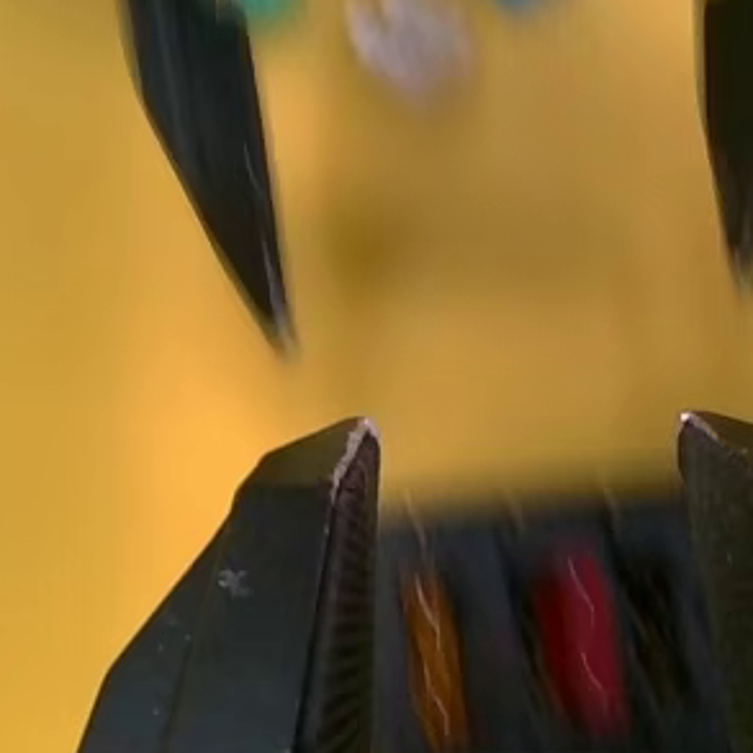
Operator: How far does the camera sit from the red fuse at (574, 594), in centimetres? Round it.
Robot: Around 15 centimetres.
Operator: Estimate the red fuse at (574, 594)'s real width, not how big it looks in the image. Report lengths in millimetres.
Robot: Around 10 millimetres across.
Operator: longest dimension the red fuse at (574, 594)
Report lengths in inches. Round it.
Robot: I'd put the red fuse at (574, 594) at 1 inch.
